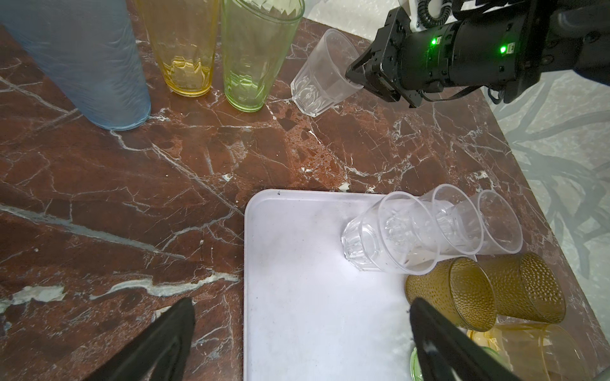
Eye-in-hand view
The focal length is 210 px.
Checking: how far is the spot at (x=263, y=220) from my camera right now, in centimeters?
Roughly 26.8 cm.
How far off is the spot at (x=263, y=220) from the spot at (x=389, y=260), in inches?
It comes to 5.9 in.
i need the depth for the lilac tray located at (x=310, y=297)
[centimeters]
Its depth is about 25.5 cm.
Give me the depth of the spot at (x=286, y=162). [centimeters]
Looks like 31.4 cm.
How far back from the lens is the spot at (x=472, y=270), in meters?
0.258 m.
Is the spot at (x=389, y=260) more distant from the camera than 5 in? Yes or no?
Yes
